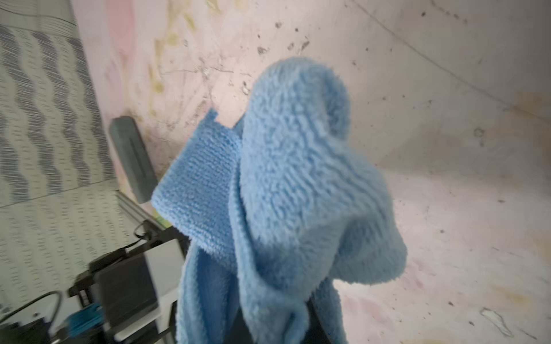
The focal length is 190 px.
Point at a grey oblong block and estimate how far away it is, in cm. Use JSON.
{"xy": [131, 157], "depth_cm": 37.6}
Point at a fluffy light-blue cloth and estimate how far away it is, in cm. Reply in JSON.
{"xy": [298, 178], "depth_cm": 5.6}
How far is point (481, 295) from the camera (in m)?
0.127
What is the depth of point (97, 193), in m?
0.574
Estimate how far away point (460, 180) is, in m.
0.119
